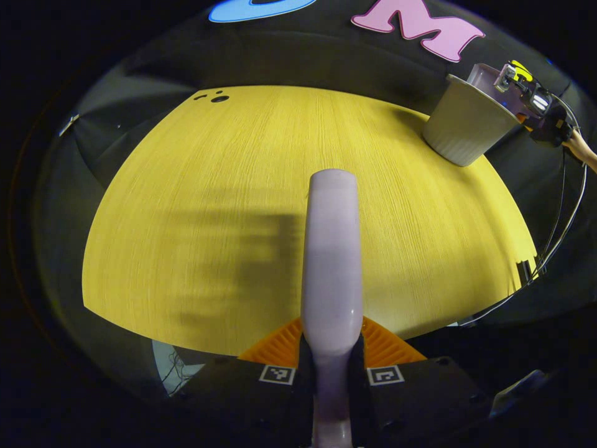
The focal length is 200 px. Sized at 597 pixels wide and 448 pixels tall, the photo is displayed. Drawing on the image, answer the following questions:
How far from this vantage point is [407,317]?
0.206 m

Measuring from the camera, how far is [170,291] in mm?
204

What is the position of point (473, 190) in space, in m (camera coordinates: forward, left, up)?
(0.356, -0.441, 0.104)

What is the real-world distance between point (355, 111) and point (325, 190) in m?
0.468

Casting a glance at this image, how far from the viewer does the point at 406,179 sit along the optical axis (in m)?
0.329

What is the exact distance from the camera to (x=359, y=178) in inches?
12.54

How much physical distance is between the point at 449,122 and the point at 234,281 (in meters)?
0.576

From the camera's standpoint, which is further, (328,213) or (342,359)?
(328,213)

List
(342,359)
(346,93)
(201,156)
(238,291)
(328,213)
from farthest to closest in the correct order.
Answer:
(346,93)
(201,156)
(238,291)
(328,213)
(342,359)

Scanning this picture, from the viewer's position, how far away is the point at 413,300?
0.218 m

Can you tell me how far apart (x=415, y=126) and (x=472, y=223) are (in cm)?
38.2

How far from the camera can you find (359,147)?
362 millimetres

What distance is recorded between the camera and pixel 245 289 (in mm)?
216

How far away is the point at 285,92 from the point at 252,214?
468 millimetres

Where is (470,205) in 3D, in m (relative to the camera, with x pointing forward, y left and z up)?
(0.324, -0.385, 0.054)

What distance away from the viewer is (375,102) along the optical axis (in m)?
0.501

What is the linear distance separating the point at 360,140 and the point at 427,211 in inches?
8.55

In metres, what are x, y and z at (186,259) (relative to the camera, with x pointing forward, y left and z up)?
(0.227, 0.148, -0.050)

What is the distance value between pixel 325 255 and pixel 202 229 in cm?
20.1

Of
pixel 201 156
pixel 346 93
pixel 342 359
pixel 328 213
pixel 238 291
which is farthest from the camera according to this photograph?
pixel 346 93

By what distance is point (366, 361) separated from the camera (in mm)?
69

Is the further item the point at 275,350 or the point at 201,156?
the point at 201,156

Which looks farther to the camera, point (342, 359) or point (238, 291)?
point (238, 291)
